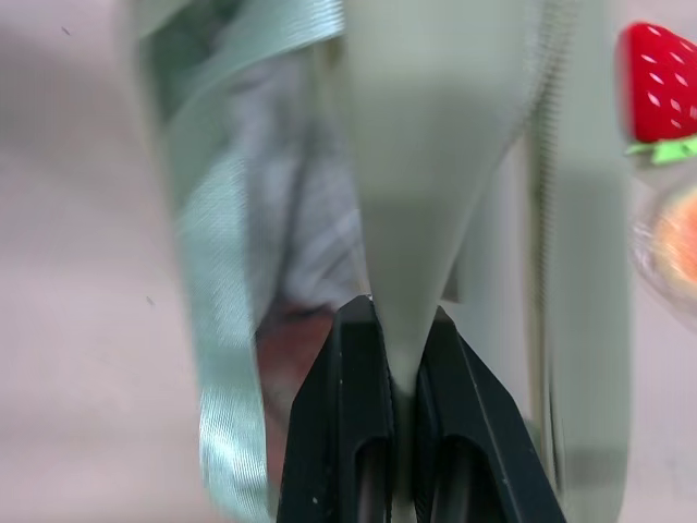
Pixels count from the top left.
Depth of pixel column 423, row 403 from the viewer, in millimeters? 64 millimeters
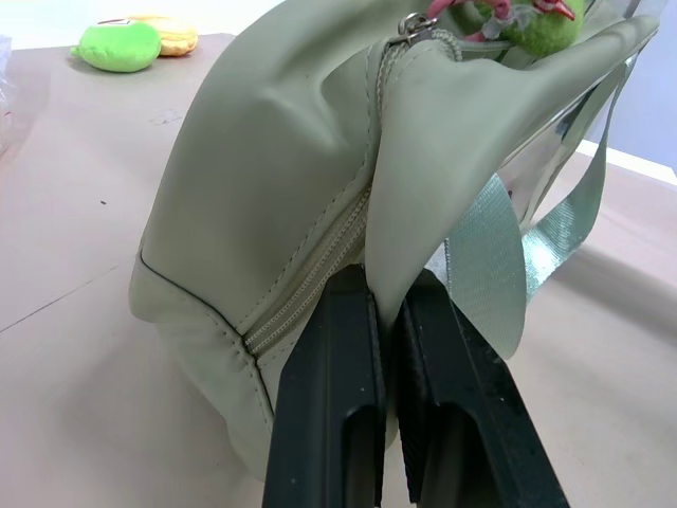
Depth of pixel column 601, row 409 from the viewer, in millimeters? 222 millimeters
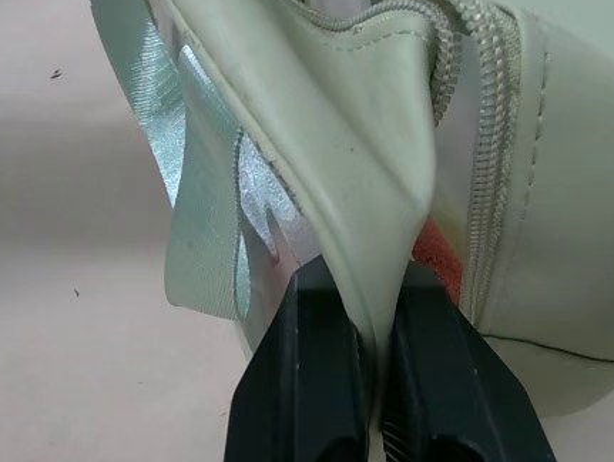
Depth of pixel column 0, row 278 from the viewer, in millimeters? 235 millimeters
